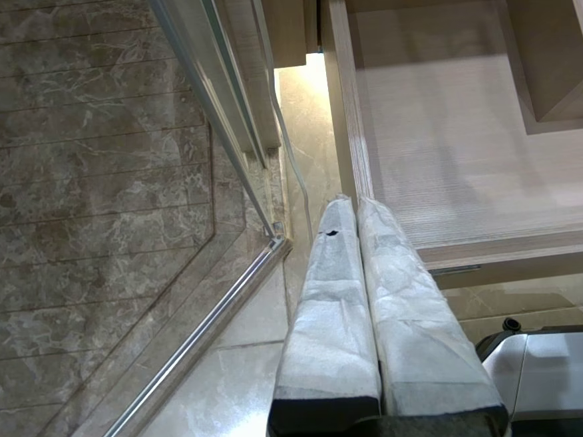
Looking through the camera, pixel (500, 147) is about 20.4 inches away.
Of pixel (44, 161) and pixel (575, 67), the camera is farther from pixel (44, 161).
For pixel (49, 107) versus pixel (69, 368), the deeper object is pixel (49, 107).
Measured point to point, pixel (387, 194) and pixel (69, 368) are 22.1 inches apart.
From the lens, pixel (498, 46) is about 21.8 inches away.
The depth of pixel (387, 194) is 20.2 inches.
Pixel (500, 147) lies at a distance from pixel (44, 161) of about 30.2 inches.
